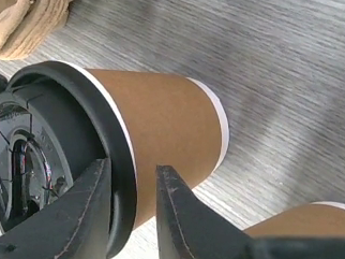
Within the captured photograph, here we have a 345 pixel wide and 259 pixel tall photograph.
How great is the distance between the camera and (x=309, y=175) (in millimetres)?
209

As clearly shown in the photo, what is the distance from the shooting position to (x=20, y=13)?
0.21 meters

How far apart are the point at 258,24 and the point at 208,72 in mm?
38

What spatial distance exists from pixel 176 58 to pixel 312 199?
10.6cm

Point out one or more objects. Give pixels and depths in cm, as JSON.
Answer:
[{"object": "cup wall", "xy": [170, 122], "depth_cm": 18.3}]

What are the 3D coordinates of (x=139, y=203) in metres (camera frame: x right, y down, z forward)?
(-0.013, 0.028, 0.158)

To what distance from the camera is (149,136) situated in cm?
16.6

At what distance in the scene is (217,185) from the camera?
243 mm

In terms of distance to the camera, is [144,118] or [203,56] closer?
[144,118]

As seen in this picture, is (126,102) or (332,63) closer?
(126,102)

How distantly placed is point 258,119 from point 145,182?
0.09 metres

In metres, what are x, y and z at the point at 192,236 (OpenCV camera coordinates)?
(0.004, 0.020, 0.081)

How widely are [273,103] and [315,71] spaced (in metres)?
0.03

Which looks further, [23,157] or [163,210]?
[23,157]

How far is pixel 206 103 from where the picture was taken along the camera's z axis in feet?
0.72

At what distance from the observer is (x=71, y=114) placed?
0.501ft

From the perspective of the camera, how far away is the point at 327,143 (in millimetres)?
201

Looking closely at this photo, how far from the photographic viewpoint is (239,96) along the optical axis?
22.4cm
